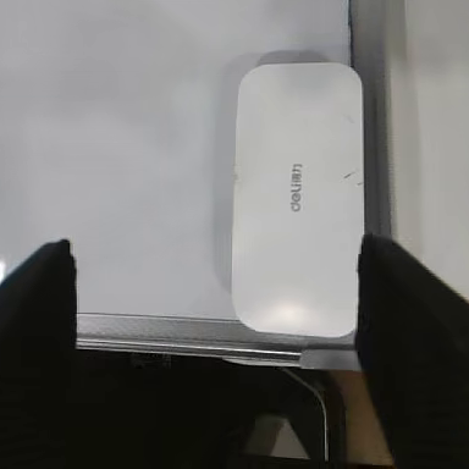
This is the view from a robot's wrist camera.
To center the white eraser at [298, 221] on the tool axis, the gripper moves 4.3 centimeters right and 7.3 centimeters down.
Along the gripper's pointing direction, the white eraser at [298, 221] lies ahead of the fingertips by 14.3 centimeters.
